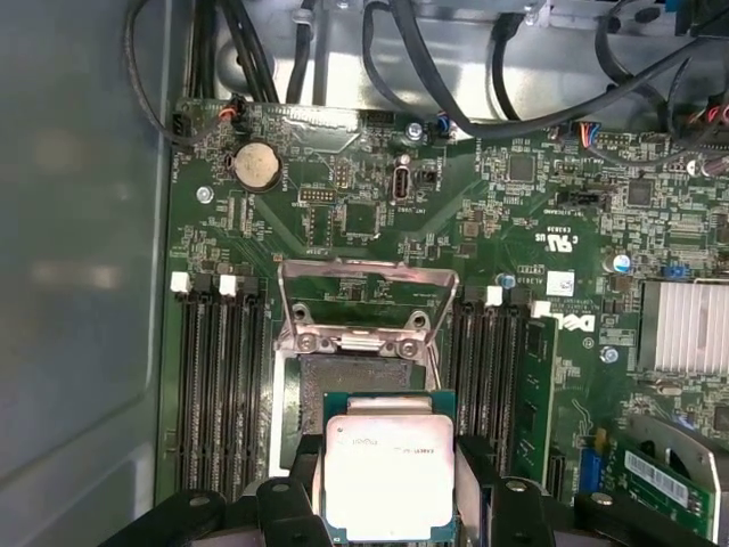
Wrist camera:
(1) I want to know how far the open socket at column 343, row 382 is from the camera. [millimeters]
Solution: 209mm
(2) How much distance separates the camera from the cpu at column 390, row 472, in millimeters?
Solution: 149mm
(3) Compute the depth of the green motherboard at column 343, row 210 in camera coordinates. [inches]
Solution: 8in
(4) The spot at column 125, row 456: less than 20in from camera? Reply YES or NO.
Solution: YES
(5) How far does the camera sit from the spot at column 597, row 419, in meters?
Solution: 0.22m
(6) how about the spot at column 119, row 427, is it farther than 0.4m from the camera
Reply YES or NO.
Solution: NO
